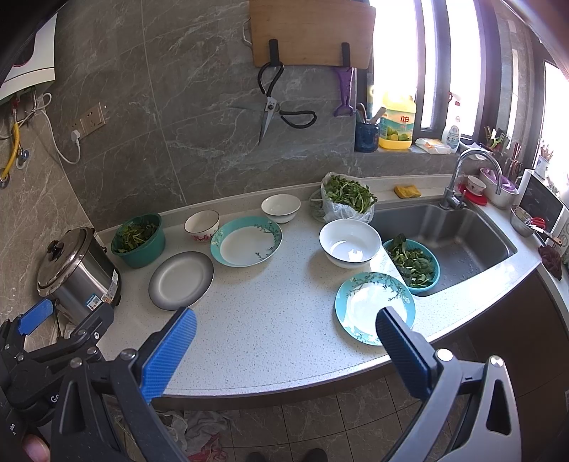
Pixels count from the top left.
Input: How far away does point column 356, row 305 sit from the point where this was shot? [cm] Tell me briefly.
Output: Point column 356, row 305 appears at a camera distance of 44.5cm.
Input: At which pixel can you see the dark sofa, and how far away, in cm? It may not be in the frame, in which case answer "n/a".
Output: n/a
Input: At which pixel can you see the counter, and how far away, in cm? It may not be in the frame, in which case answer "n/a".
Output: column 270, row 320, 44.1cm
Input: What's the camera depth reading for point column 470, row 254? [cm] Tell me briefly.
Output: The camera sees point column 470, row 254 at a depth of 75.2cm.
